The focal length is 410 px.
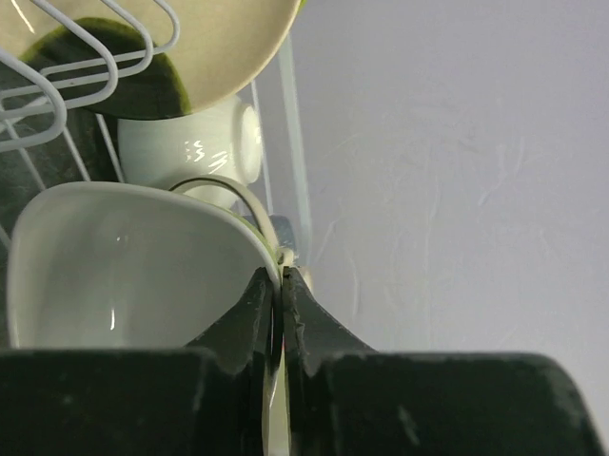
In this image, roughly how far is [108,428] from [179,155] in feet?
0.724

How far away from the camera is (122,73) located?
184mm

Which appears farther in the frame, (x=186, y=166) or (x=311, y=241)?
(x=311, y=241)

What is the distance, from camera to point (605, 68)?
40.0 centimetres

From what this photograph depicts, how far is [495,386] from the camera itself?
0.109 ft

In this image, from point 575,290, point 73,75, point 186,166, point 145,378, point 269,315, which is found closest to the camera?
point 145,378

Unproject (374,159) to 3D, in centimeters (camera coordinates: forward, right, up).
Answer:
(42.8, 7.1, 7.1)

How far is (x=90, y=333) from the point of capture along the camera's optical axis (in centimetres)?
16.6

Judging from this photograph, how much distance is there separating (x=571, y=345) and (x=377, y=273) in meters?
0.187

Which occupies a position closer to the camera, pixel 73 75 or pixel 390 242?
pixel 73 75

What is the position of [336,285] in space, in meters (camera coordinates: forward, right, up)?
(0.424, 0.032, -0.059)

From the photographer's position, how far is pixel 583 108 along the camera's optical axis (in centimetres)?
40.1

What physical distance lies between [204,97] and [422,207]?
10.85 inches

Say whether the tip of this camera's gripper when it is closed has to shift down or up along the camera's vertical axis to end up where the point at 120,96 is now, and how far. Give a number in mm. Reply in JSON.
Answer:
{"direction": "up", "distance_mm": 81}

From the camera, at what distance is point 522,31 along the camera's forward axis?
1.356 feet

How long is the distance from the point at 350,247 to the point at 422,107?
16.0 centimetres

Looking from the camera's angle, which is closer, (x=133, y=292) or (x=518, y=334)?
(x=133, y=292)

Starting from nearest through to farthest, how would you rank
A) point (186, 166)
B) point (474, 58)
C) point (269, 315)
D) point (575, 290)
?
point (269, 315), point (186, 166), point (575, 290), point (474, 58)

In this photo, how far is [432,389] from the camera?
3.3 centimetres

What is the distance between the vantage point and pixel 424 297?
41.2 cm

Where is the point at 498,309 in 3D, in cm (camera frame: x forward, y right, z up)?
(40.2, 18.4, -7.8)

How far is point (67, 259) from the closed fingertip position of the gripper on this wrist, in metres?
0.083

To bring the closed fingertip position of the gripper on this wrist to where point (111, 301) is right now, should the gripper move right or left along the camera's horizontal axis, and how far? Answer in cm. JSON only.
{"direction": "left", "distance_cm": 7.1}

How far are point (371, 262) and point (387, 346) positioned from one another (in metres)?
0.084

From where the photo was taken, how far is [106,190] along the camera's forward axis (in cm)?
14.1

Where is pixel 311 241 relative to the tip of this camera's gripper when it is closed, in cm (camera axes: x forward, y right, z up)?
(28.2, 1.7, 0.3)

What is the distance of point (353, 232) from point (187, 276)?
0.922 ft
